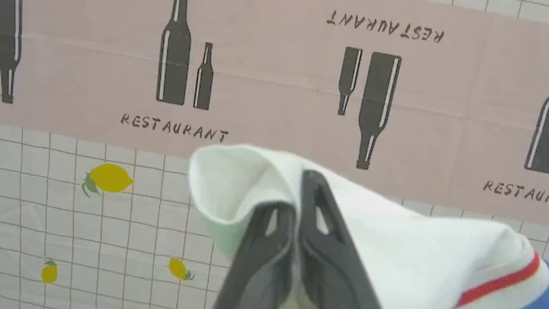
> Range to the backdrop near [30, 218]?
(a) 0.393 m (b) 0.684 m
b
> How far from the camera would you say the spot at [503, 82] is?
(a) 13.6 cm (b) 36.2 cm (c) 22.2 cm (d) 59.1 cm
d
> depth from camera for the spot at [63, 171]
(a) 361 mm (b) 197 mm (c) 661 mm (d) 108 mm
c
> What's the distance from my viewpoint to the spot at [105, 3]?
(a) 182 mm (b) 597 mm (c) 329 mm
b
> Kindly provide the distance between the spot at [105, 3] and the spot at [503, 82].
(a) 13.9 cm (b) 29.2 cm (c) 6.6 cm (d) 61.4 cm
d
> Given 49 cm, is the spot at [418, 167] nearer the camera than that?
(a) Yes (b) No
b
